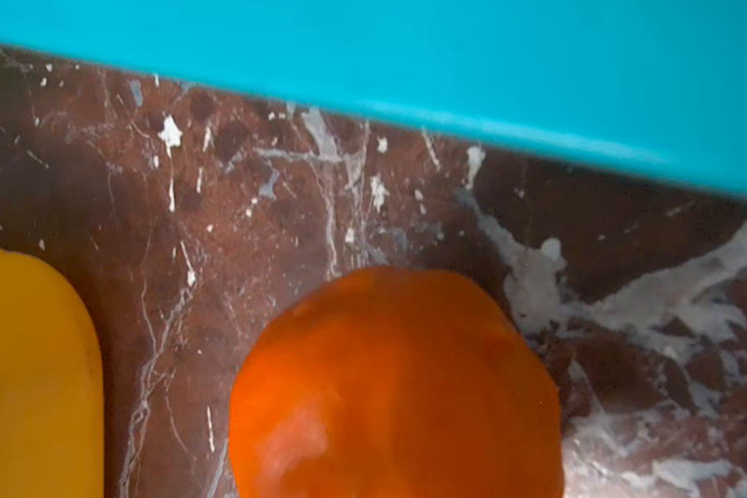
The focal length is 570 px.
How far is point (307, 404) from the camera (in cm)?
10.5
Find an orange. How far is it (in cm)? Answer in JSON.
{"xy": [394, 442], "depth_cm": 9.9}
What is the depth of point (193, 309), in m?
0.201
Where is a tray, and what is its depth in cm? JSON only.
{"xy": [13, 426], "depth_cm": 18.2}
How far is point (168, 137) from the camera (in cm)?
19.5
